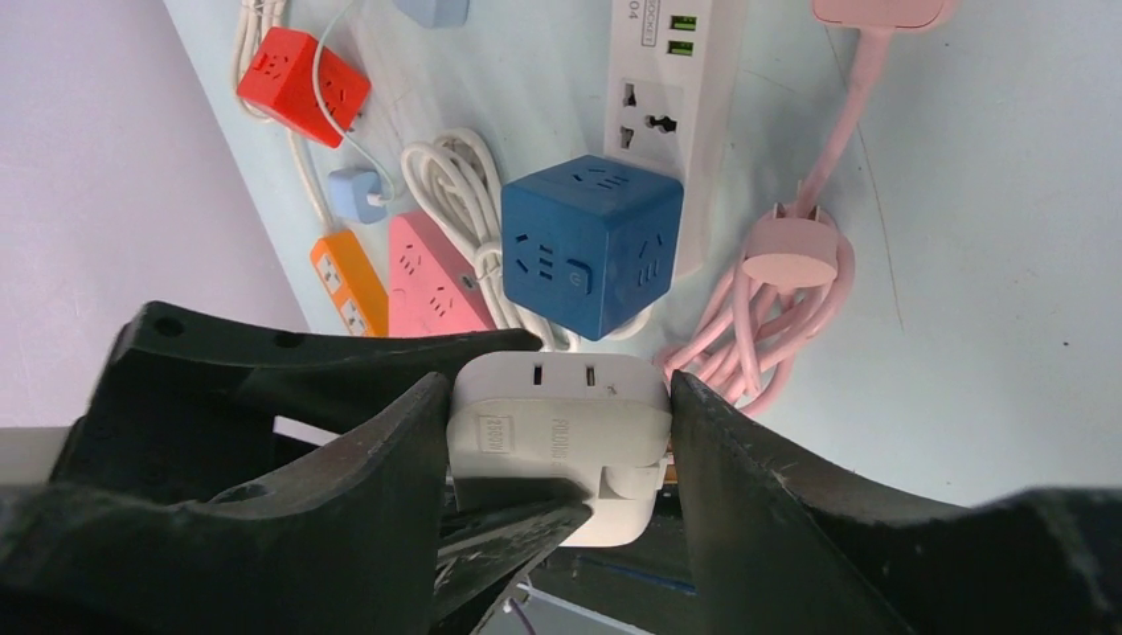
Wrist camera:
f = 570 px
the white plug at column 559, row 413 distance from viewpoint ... 13.4 cm
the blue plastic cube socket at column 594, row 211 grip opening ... 7.9 cm
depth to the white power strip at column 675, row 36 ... 23.6 cm
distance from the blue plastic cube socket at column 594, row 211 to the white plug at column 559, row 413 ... 11.0 cm
